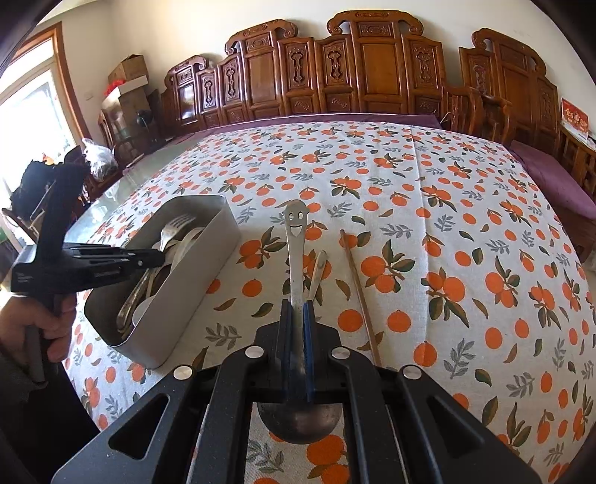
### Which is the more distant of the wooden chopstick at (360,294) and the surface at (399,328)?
The wooden chopstick at (360,294)

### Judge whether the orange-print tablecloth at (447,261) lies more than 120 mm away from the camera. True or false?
True

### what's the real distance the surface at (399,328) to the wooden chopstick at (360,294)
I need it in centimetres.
4.7 cm

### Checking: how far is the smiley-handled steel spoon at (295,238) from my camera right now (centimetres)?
15.3 cm

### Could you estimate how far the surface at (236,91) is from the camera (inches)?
47.9 in

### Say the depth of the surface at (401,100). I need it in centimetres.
90.3 cm

